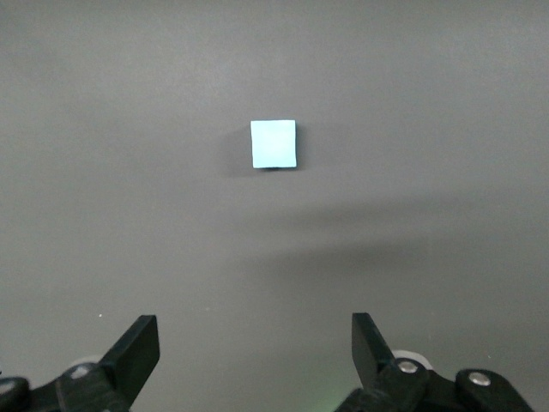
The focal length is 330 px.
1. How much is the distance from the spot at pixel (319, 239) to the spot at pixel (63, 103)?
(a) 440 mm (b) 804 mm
a
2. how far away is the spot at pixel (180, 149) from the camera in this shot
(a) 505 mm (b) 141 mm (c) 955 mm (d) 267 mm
a
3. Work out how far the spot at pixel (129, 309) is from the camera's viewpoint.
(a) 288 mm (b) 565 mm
b
